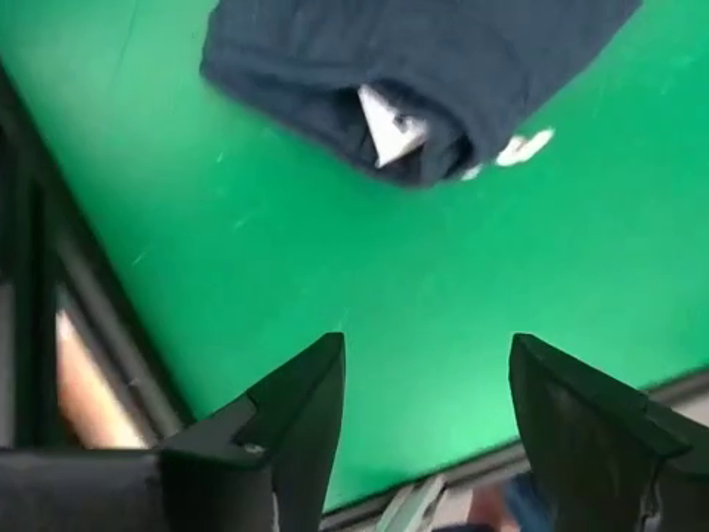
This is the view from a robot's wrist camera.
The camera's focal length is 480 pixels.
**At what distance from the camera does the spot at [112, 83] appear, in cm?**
19.3 cm

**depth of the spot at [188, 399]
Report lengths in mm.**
240 mm

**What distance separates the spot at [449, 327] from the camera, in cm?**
24.3 cm

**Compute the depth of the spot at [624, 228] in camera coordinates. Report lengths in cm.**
23.6 cm

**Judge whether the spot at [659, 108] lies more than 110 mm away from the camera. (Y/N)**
Y

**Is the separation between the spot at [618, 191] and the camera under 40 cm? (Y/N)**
Y

